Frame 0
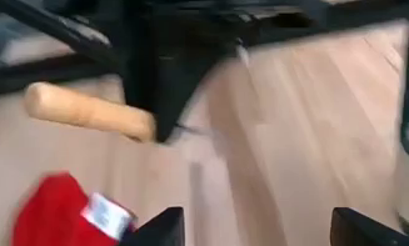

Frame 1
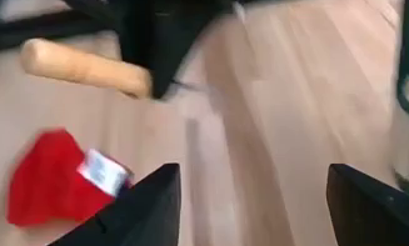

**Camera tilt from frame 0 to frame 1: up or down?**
down

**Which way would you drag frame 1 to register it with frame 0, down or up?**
down

